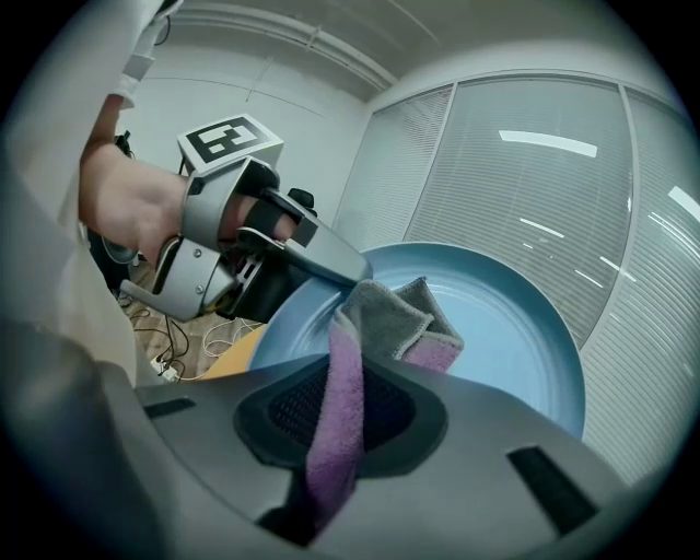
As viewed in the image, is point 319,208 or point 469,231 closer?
point 469,231

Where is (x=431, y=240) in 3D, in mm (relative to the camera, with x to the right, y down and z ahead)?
(476, -195, 869)

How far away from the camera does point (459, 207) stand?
0.728m

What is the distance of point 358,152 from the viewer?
1.562m

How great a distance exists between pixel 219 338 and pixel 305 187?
167.3 cm

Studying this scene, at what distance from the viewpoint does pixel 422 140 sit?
2.906ft

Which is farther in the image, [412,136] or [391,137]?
[391,137]

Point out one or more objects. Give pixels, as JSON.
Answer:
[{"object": "marker cube", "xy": [230, 141]}, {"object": "cloth", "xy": [377, 329]}]

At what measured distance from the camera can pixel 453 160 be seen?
733 millimetres

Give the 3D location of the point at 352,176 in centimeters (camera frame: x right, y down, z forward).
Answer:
(4.8, -104.4, 160.4)

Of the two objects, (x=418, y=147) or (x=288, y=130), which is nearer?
(x=418, y=147)

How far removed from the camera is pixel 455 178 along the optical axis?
2.414 ft

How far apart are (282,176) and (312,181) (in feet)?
1.078

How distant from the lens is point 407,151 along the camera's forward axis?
100.2 cm

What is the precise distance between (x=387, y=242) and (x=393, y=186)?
1.415ft

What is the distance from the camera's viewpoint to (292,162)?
152.3 cm

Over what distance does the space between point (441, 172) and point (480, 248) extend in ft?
1.697

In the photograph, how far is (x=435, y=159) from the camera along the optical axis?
2.693 feet
